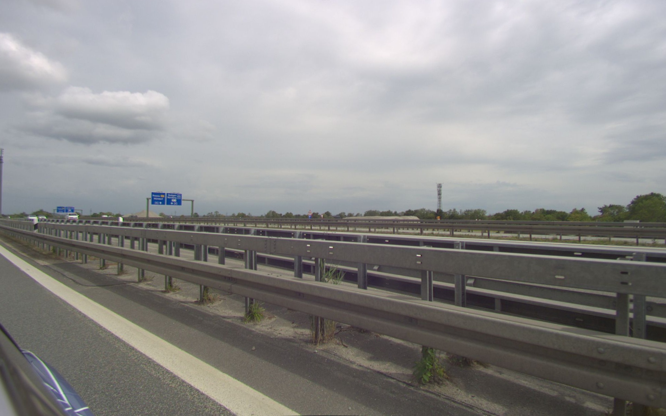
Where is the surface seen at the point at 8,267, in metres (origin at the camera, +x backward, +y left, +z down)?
(-10.20, 9.42, 1.74)

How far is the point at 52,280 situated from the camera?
26.4 ft

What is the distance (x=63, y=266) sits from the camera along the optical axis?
10.1 meters

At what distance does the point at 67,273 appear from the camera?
29.1ft

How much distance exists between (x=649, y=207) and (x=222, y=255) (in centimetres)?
9306

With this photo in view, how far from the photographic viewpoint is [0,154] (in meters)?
47.3

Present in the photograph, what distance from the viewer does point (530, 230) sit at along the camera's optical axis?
16835mm

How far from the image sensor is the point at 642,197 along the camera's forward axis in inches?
3039

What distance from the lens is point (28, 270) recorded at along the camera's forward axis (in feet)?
31.4

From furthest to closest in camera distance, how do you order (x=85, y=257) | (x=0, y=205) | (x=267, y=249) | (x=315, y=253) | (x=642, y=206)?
(x=642, y=206)
(x=0, y=205)
(x=267, y=249)
(x=315, y=253)
(x=85, y=257)

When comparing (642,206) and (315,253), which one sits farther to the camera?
(642,206)

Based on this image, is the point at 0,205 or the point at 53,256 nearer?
the point at 53,256

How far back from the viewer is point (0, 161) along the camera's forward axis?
46821 mm

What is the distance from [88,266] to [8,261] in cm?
362

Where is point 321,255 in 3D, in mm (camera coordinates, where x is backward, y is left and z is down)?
(-12152, 213, 1669)

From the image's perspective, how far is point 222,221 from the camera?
3818 centimetres

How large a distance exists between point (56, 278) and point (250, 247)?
815cm

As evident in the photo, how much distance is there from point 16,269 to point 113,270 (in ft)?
9.42

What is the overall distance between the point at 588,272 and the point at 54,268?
40.4 feet

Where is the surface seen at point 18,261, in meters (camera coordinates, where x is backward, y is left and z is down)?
(-11.65, 10.40, 1.78)

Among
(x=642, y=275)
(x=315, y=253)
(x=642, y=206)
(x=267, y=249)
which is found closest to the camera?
(x=642, y=275)

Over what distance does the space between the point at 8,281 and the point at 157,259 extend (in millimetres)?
4161
